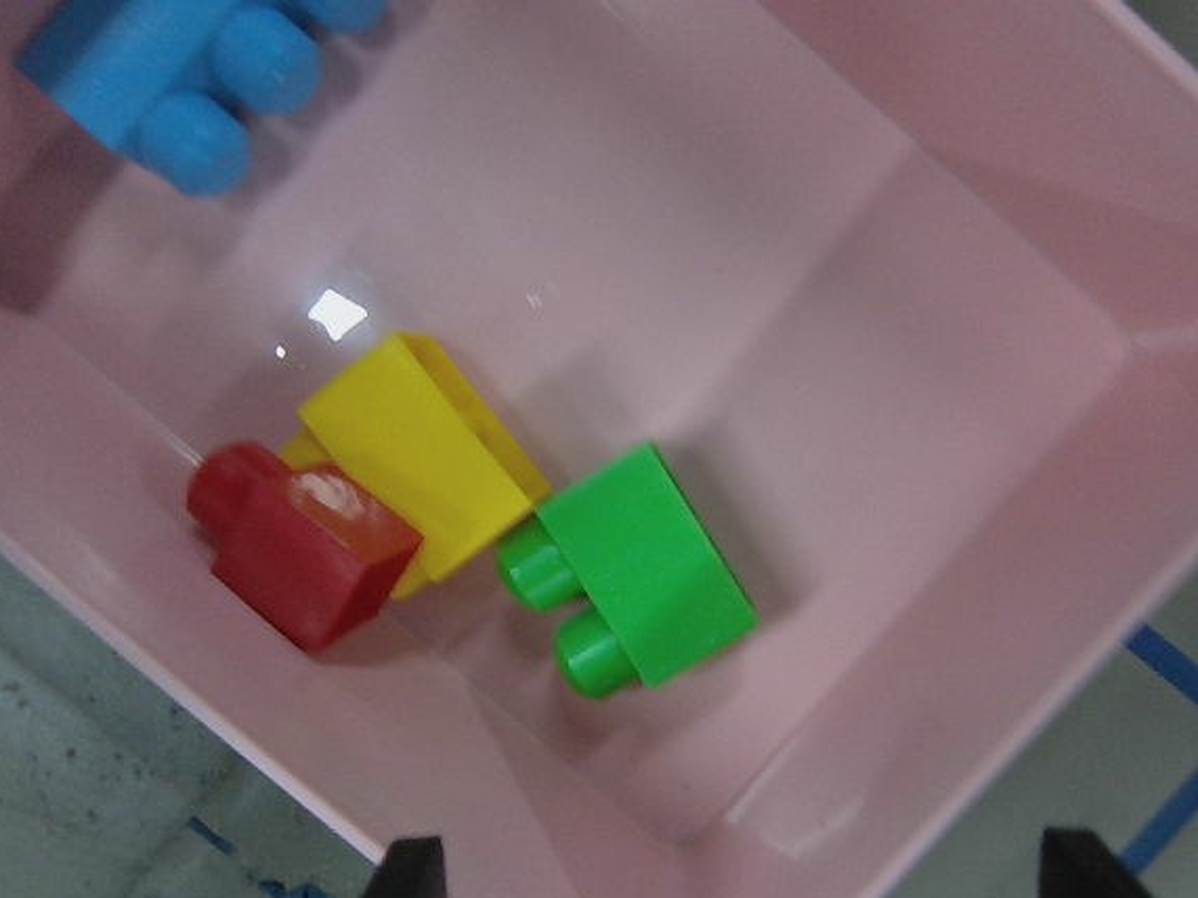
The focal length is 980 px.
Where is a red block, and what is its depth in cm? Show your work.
Position in the image: (313, 550)
Edges: (201, 465), (381, 607)
Span in the image = √((381 - 201)² + (607 - 465)²) = 229 px
True span ≈ 6.2 cm
Distance = focal length · true span / span in the image = 980 · 6.2 / 229 = 26.5 cm
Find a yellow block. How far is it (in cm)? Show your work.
Position in the image: (401, 420)
Edges: (340, 374), (479, 548)
Span in the image = √((479 - 340)² + (548 - 374)²) = 223 px
True span ≈ 6.3 cm
Distance = focal length · true span / span in the image = 980 · 6.3 / 223 = 27.7 cm
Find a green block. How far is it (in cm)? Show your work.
Position in the image: (622, 544)
Edges: (566, 492), (677, 672)
Span in the image = √((677 - 566)² + (672 - 492)²) = 211 px
True span ≈ 6.1 cm
Distance = focal length · true span / span in the image = 980 · 6.1 / 211 = 28.3 cm
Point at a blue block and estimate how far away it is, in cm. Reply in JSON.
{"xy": [154, 74], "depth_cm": 27.5}
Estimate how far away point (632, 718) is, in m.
0.317
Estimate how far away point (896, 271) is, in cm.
30.4
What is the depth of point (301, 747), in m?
0.226
